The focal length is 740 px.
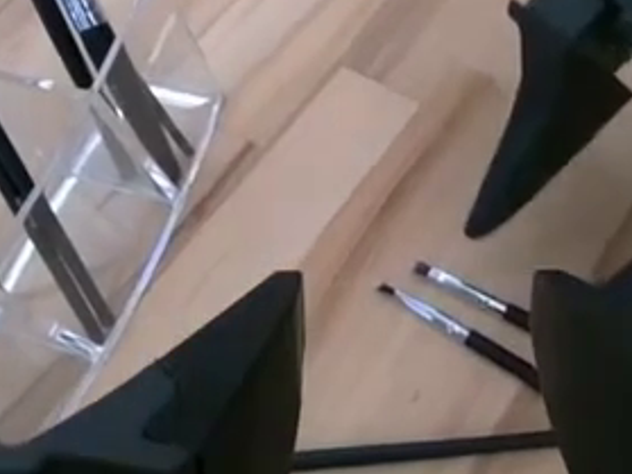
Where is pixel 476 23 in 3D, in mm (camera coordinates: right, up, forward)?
(70, 93, 311)

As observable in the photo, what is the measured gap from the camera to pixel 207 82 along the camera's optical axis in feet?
1.071

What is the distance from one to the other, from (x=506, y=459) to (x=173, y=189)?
0.542ft

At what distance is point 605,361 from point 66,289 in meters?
0.246

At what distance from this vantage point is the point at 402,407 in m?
0.250

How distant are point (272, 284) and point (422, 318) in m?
0.167

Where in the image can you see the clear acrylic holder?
(91, 198)

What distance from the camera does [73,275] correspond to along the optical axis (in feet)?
0.965

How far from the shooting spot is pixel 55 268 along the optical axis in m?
0.288

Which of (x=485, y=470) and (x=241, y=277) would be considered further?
(x=241, y=277)

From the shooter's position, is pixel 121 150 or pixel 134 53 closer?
pixel 121 150

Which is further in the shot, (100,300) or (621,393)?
(100,300)

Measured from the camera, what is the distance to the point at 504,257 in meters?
0.265

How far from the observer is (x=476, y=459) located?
238mm

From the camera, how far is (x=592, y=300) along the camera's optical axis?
9.0 centimetres

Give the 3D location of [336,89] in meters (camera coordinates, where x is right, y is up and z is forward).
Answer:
(0.009, 0.063, 0.311)

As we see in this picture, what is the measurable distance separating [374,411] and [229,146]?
126mm

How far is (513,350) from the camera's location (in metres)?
0.250
